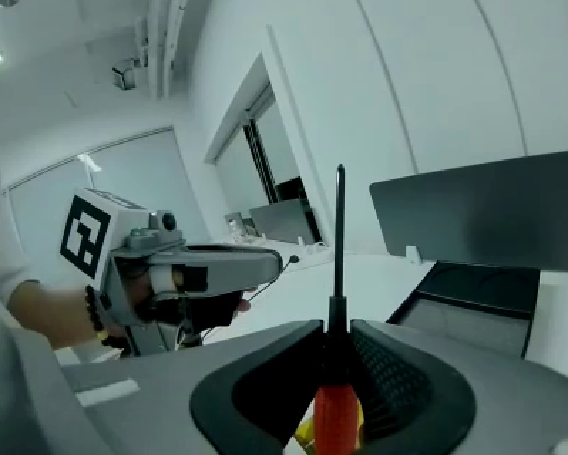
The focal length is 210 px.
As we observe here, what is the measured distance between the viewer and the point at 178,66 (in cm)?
256.6

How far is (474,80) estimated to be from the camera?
0.987ft

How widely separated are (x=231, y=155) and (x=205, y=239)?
1.217 m

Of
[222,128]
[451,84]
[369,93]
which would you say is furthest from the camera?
[222,128]

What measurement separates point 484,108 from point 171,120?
3280 mm

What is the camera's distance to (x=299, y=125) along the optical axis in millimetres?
901

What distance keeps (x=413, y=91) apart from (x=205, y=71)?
207.3 centimetres

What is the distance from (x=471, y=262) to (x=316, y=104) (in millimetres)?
772

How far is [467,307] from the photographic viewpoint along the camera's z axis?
0.244m

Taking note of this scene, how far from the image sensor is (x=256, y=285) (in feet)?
0.589

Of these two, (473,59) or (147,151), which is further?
(147,151)

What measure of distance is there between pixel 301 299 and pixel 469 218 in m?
0.505

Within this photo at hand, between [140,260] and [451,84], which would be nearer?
[140,260]

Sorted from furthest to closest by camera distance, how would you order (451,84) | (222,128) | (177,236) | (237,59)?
(222,128) > (237,59) > (451,84) > (177,236)

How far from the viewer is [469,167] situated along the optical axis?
1.021 ft

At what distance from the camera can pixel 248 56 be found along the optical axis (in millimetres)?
1072

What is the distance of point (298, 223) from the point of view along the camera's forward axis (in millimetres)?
1069

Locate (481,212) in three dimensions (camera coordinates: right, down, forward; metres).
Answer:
(0.399, -0.027, 0.321)

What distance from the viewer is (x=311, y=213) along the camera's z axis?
101.8cm

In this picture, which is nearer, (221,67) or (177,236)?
(177,236)

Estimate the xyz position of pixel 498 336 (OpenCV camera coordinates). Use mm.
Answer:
(269, 152, 176)

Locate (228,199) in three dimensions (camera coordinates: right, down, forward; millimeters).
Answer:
(-747, -364, 2910)

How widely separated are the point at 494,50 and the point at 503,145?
0.736 feet
